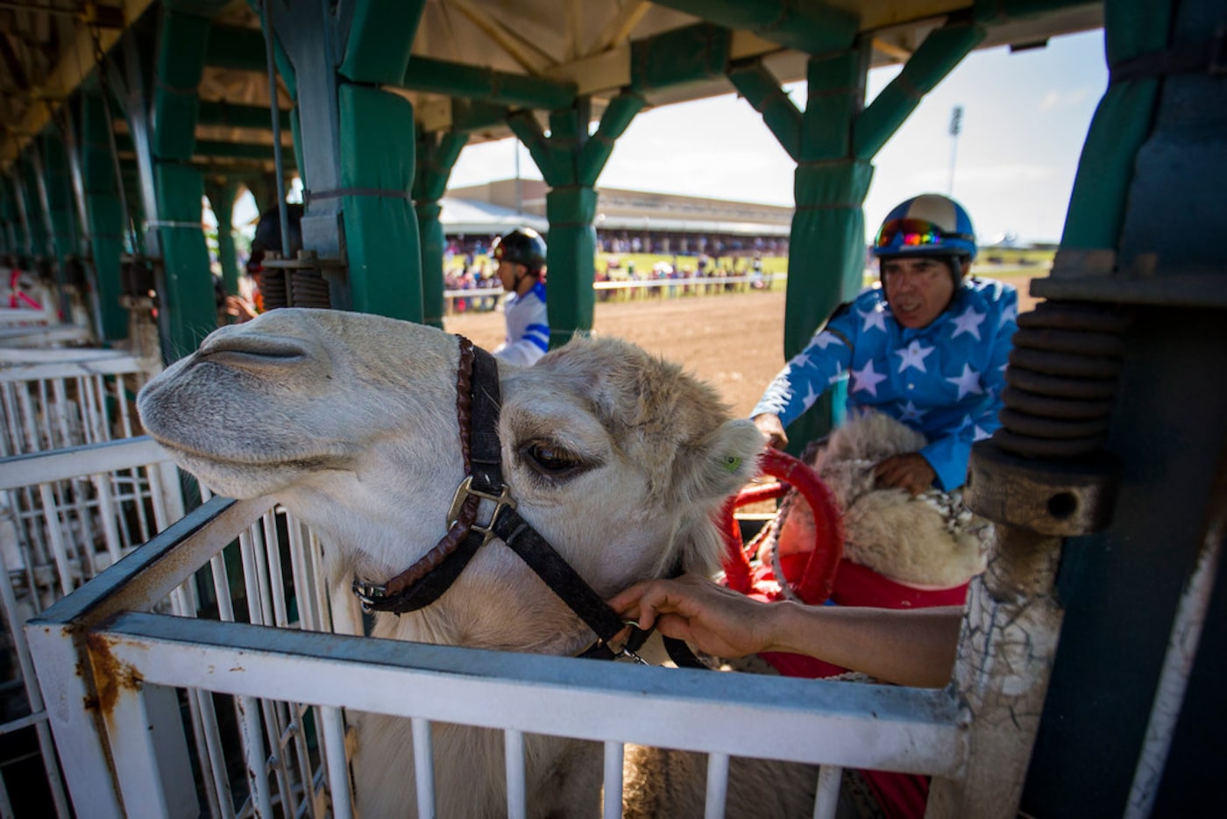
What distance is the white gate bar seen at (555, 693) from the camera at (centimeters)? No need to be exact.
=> 57 cm
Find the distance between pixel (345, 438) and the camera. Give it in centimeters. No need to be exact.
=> 80 cm
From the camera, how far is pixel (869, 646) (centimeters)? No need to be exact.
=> 72 cm
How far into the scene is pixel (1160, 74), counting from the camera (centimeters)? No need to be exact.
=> 50 cm
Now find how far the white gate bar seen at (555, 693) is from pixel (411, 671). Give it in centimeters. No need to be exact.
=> 12 cm
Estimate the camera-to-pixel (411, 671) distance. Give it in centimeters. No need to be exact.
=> 58 cm
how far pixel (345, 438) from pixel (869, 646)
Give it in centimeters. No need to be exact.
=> 58 cm
